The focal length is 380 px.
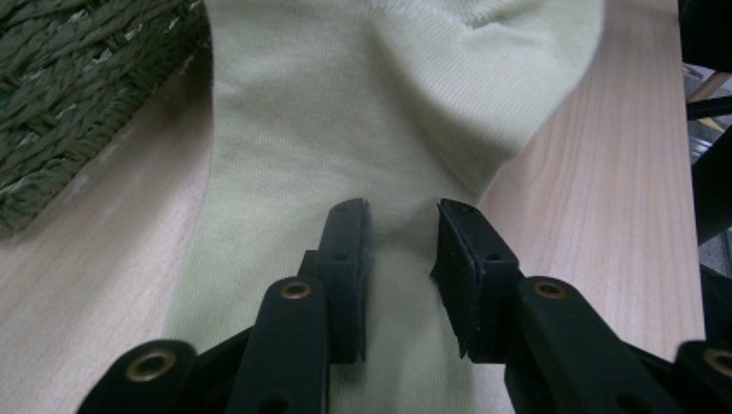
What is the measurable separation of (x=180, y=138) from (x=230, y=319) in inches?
2.59

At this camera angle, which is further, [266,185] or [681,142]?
[681,142]

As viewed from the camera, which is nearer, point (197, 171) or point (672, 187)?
point (197, 171)

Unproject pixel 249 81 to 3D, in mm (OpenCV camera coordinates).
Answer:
(-30, -32, 95)

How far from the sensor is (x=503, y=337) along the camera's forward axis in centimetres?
7.1

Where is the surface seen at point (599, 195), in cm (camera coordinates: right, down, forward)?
(8.8, -0.4, 14.1)

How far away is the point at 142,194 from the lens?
110 mm

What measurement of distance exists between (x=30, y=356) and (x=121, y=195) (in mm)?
44

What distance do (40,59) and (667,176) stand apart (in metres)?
0.210

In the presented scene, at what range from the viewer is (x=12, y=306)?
3.61 inches

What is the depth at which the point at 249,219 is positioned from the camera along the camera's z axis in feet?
0.318

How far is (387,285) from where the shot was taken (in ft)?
0.304

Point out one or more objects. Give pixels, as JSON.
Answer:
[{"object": "sock", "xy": [389, 104]}]

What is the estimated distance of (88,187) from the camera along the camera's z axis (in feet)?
0.353

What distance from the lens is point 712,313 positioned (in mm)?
190

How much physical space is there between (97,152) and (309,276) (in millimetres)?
89

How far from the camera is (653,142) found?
159mm

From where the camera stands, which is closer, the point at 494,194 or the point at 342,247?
the point at 342,247
